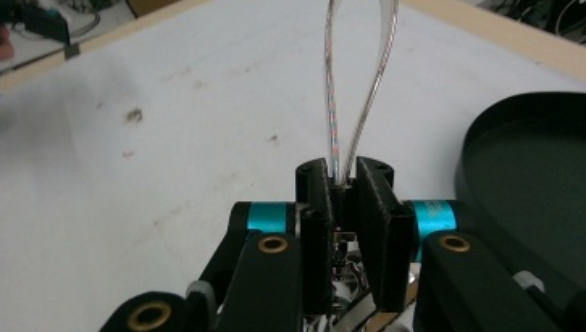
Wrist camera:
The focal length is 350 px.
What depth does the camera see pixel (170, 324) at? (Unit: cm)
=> It's roughly 5.3 cm from the lens.
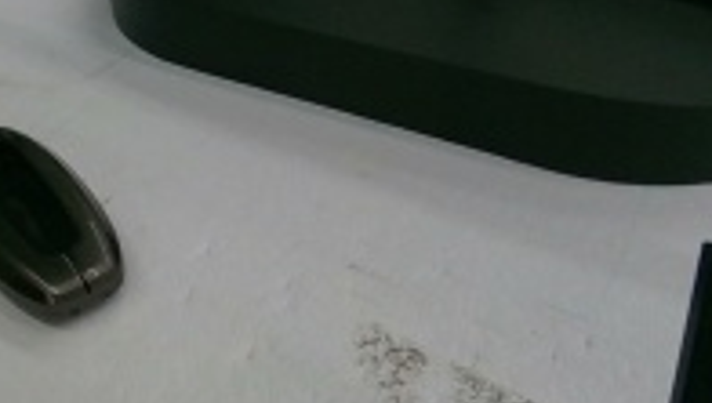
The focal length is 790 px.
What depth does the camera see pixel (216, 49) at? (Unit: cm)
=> It's roughly 29.7 cm from the lens.
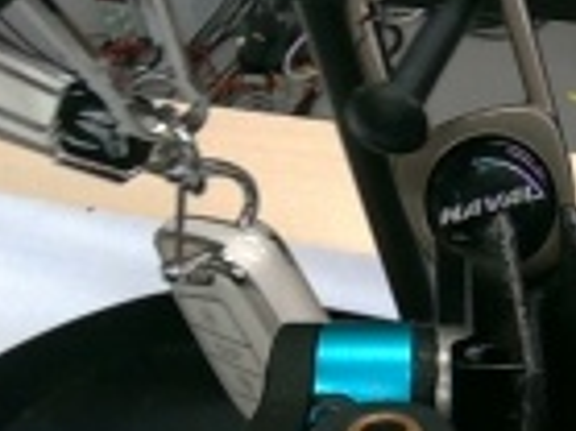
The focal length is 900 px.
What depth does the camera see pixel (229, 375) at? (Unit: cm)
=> It's roughly 20.5 cm from the lens.
